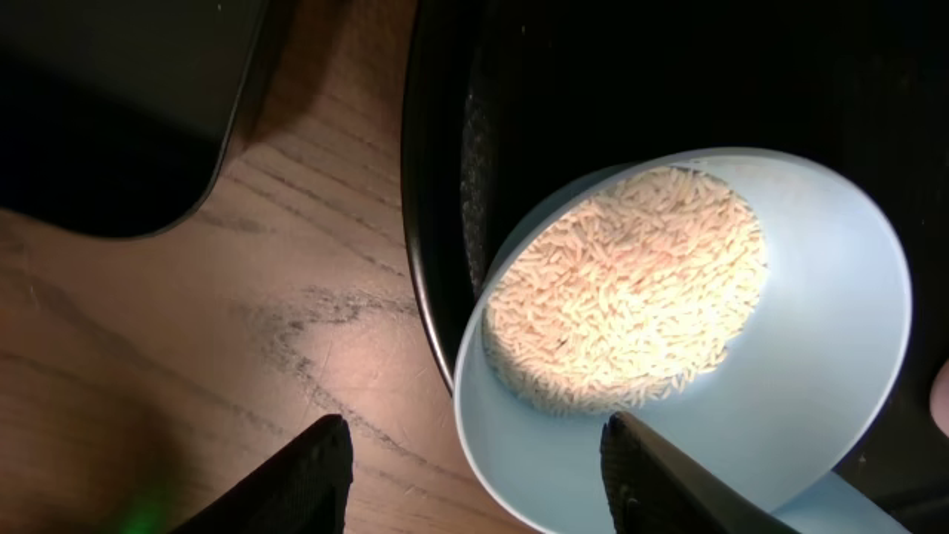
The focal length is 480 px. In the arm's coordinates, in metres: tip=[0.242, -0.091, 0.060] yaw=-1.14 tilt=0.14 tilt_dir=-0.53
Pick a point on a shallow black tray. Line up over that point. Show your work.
Shallow black tray: at (565, 88)
Spot straight below the gripper: (453, 303)
Error right in the picture ≈ 0.033 m
Error up in the picture ≈ 0.064 m
Picture right, in the arm's axes = (cos(yaw), sin(yaw)) = (cos(-1.14), sin(-1.14)) = (0.418, -0.909)
Picture up, in the arm's axes = (-sin(yaw), cos(yaw)) = (0.909, 0.418)
Move = error right × picture right + error up × picture up = 0.033 × (0.418, -0.909) + 0.064 × (0.909, 0.418) = (0.072, -0.003) m
Target = tip + move = (0.242, -0.091) + (0.072, -0.003) = (0.314, -0.094) m
Distance to move = √(0.072² + (-0.003)²) = 0.072 m
Lined up to begin with (within 0.02 m)? 0.072 ≥ 0.02, so no
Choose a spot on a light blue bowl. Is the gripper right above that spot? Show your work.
Light blue bowl: at (773, 416)
Spot straight below the gripper: (453, 303)
Error right in the picture ≈ 0.106 m
Error up in the picture ≈ -0.038 m
Picture right, in the arm's axes = (cos(yaw), sin(yaw)) = (cos(-1.14), sin(-1.14)) = (0.418, -0.909)
Picture up, in the arm's axes = (-sin(yaw), cos(yaw)) = (0.909, 0.418)
Move = error right × picture right + error up × picture up = 0.106 × (0.418, -0.909) + (-0.038) × (0.909, 0.418) = (0.010, -0.112) m
Target = tip + move = (0.242, -0.091) + (0.010, -0.112) = (0.252, -0.203) m
Distance to move = √(0.010² + (-0.112)²) = 0.112 m
Lined up (within 0.02 m)? 0.112 ≥ 0.02, so no
